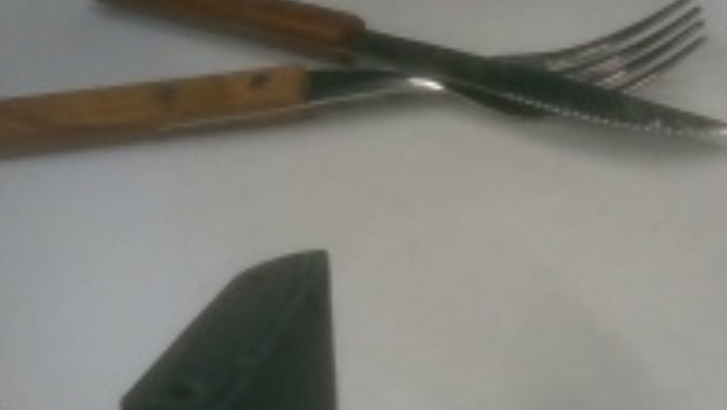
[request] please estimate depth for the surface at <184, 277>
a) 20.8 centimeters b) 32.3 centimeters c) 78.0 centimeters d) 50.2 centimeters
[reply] a
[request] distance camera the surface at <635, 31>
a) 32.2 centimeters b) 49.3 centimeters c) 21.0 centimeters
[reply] c
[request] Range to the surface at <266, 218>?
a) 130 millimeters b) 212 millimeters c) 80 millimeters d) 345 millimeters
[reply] b
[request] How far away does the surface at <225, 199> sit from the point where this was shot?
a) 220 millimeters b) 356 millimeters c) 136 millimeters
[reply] a
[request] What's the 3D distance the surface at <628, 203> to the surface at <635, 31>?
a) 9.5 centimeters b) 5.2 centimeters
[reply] b
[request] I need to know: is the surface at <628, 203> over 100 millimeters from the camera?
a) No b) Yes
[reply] b
